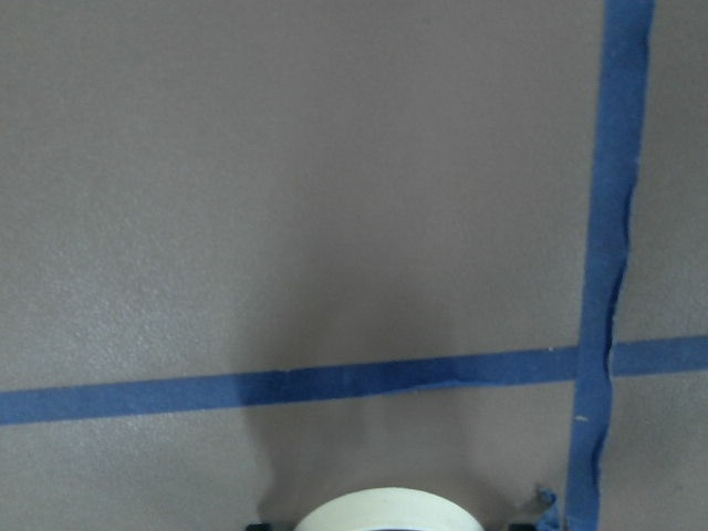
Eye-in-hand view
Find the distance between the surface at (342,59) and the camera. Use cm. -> 11.9 centimetres.
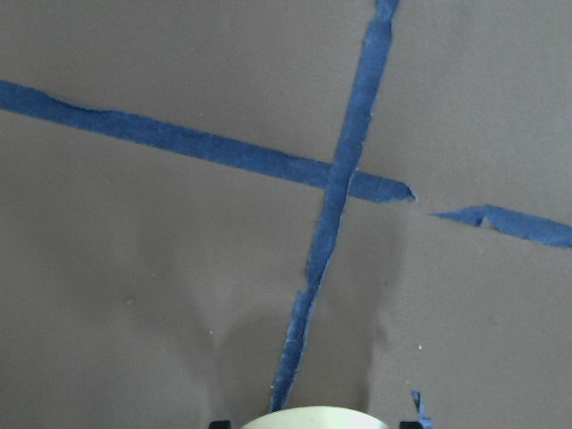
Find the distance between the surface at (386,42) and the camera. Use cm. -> 15.2 centimetres.
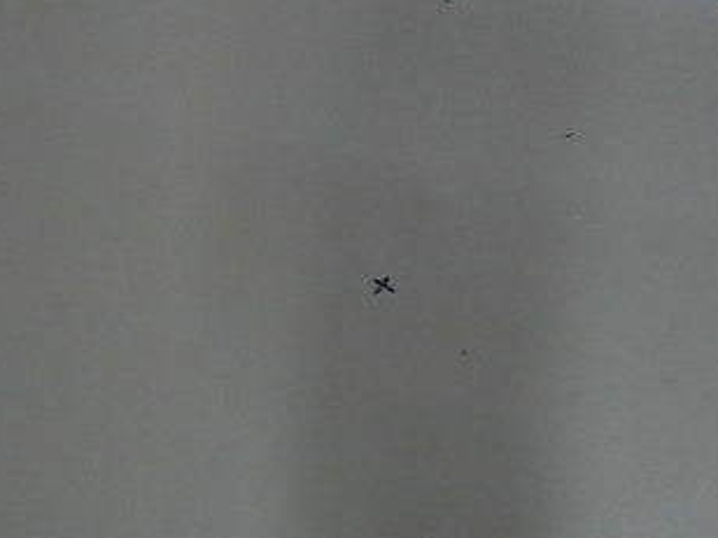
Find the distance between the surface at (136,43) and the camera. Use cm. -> 40.6 centimetres.
